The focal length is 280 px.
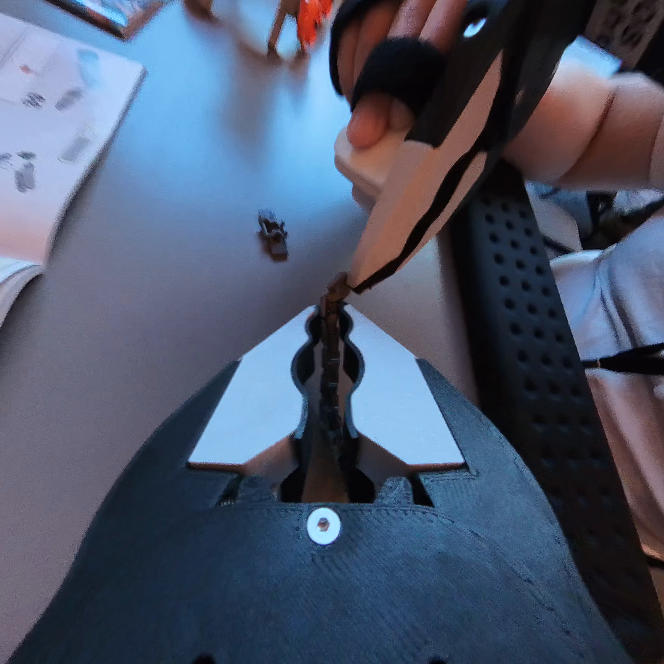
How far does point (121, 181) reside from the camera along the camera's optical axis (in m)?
0.179

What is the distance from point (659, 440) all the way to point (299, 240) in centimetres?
32.2

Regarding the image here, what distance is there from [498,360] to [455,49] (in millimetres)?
178

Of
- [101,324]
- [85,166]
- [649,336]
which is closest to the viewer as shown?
[101,324]

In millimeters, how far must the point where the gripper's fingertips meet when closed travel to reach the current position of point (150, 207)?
136

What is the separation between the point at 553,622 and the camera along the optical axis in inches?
1.57

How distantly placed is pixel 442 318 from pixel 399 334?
0.044 meters

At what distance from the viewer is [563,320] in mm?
234

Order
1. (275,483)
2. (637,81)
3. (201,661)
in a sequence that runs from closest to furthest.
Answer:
(201,661) → (275,483) → (637,81)

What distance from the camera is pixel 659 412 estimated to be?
0.223 m

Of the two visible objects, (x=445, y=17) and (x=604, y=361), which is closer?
(x=445, y=17)

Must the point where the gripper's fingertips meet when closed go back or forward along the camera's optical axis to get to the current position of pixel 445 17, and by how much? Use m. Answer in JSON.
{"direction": "back", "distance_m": 0.042}

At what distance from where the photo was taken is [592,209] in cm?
168.0

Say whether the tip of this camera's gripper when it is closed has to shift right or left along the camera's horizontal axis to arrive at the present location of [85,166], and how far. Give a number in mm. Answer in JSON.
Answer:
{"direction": "left", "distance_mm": 149}

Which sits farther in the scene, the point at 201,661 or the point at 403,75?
the point at 403,75

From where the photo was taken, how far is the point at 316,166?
0.238m

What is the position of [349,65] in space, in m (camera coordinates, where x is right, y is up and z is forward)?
(0.009, 0.141, 0.147)

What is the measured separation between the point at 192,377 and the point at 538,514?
0.504 ft

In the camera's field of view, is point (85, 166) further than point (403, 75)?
Yes

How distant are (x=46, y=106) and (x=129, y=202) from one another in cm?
8.3

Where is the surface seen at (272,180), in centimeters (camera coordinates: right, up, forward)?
(-4.6, 11.8, 21.8)

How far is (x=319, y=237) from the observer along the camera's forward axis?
214 mm

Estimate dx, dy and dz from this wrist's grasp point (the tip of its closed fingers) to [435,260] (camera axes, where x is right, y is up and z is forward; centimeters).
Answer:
(9.1, 4.8, 9.1)

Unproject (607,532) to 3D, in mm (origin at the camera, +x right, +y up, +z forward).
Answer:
(174, -126, 176)

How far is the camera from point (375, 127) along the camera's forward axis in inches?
4.91

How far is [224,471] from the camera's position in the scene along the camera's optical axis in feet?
0.209

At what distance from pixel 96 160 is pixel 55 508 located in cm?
19.7
